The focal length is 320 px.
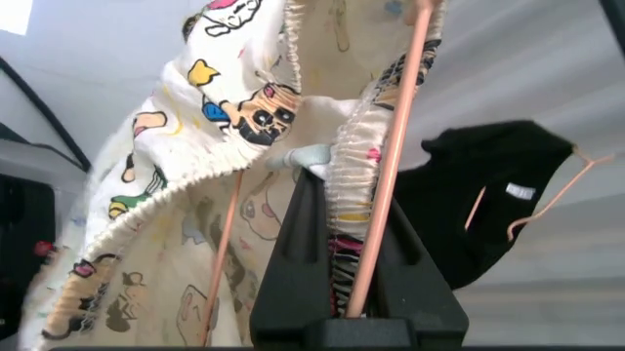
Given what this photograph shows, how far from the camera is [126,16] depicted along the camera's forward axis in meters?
1.14

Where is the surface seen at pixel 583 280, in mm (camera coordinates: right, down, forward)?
(745, 287, 855)

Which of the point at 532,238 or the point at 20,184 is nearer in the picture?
the point at 20,184

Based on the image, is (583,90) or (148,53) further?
(148,53)

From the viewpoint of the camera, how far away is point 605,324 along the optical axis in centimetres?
81.6

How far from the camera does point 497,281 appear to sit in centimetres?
100.4

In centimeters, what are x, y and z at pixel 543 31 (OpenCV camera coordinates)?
(70.7, -44.1, 95.1)

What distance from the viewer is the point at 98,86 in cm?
101.4

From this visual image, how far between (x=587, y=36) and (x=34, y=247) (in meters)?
1.45

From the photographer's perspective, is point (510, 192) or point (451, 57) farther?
point (451, 57)

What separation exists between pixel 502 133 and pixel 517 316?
2.351 ft

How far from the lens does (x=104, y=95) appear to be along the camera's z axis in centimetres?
101.9

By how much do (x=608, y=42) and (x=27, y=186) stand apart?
1453 mm

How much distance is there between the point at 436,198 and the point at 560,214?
66.0 centimetres

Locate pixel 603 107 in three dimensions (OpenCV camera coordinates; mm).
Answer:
(788, -185, 844)

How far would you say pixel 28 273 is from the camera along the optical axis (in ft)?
1.96

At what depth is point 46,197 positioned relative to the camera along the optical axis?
0.66m

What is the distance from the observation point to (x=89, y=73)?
100.4 cm

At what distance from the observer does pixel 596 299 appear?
83.3 centimetres

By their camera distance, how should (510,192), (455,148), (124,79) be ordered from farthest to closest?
(124,79), (455,148), (510,192)

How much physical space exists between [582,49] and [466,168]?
27.86 inches

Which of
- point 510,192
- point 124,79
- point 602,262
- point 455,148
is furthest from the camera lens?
point 124,79

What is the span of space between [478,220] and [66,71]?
118.6 centimetres
